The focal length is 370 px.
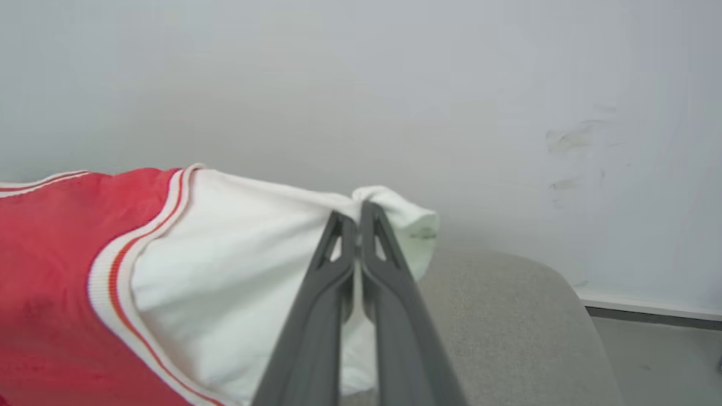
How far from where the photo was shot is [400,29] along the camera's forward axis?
1.572 feet

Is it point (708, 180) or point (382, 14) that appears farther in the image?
point (708, 180)

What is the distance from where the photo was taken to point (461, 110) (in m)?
0.546

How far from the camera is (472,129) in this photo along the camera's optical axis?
1.849 feet

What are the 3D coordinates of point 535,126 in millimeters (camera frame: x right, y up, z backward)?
(264, 116, -549)

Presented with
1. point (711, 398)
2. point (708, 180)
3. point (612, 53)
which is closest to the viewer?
point (612, 53)

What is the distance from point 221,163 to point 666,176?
0.760 m

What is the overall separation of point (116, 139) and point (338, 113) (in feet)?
1.414

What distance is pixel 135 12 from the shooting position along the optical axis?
502 millimetres

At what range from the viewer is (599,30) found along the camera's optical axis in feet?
1.485

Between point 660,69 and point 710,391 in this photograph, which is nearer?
point 660,69

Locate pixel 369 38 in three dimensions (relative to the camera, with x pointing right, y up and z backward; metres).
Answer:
(0.011, 0.227, -0.491)

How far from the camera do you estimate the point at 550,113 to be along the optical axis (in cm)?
53.2

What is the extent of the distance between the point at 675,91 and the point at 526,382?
1.456ft

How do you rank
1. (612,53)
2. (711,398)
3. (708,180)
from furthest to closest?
(711,398)
(708,180)
(612,53)

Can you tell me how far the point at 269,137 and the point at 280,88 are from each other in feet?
0.316

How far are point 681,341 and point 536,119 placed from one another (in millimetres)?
681

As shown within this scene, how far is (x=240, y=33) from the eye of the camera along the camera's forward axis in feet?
1.656

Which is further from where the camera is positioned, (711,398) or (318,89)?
(711,398)

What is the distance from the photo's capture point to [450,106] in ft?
1.780

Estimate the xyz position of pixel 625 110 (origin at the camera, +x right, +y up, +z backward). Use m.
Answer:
(0.381, 0.134, -0.516)

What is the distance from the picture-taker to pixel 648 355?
0.770 metres

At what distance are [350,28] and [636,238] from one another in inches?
25.00
